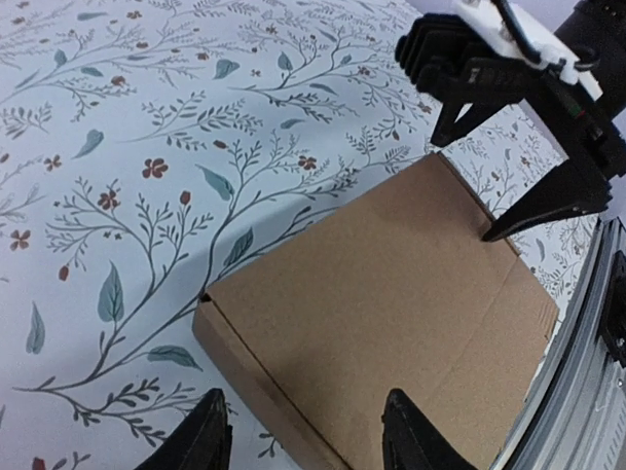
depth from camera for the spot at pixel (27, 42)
approximately 20.6cm
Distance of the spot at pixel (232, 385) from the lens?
approximately 15.1cm
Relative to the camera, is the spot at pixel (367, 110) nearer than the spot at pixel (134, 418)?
no
